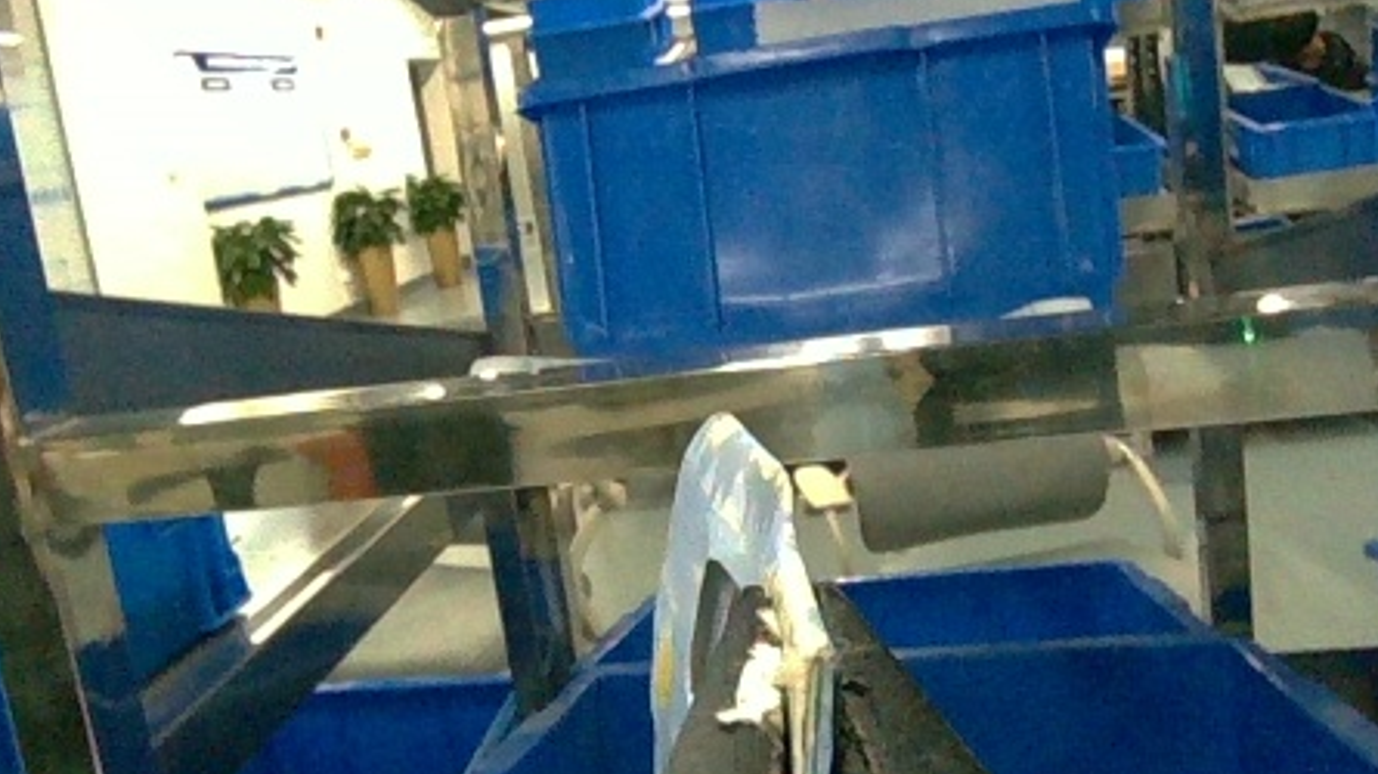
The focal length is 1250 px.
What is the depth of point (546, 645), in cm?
129.9
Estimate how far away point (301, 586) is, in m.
0.913
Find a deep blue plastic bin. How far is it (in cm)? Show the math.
Pixel: (887, 178)
Opposite edges: (554, 214), (1108, 152)
Size in the image = sqrt((1108 - 554)^2 + (214 - 152)^2) = 557 px
True size ≈ 32.9 cm
Depth = focal length * true size / size in the image = 1250 * 32.9 / 557 = 73.8 cm
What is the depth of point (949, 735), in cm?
8.0
